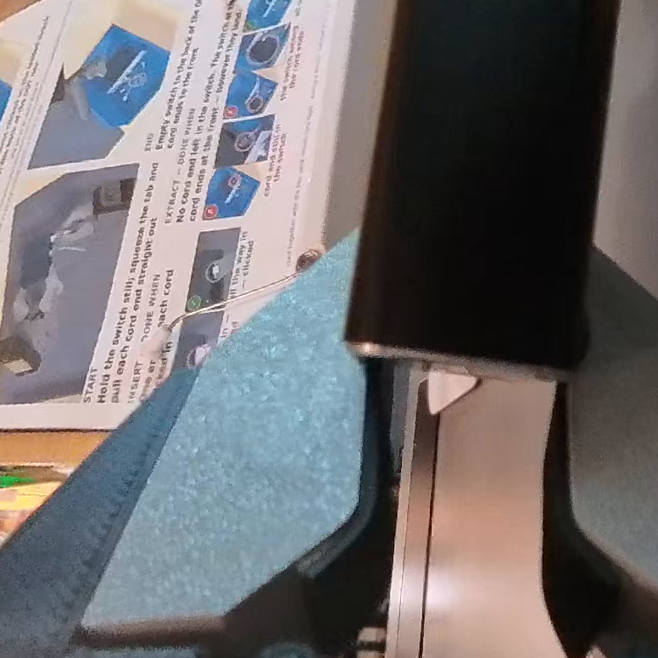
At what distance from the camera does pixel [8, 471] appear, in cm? I'd say 513.1 centimetres.
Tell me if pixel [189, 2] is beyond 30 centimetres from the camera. yep
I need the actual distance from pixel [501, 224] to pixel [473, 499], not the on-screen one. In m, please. approx 0.290 metres
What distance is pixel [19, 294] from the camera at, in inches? Roughly 15.3 inches from the viewpoint.
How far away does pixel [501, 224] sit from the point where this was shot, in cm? About 7.6 centimetres.
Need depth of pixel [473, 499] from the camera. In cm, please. That's 34.3 centimetres.
